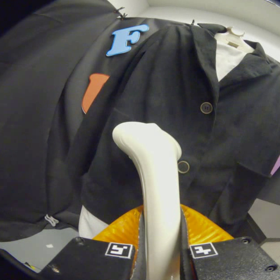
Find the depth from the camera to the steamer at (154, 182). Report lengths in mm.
118 millimetres
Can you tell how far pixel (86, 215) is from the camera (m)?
0.279 metres
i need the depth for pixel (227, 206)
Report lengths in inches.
8.3 inches
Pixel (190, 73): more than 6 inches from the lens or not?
yep
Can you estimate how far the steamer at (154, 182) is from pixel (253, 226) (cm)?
30.3 centimetres
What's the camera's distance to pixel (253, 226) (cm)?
19.6 centimetres
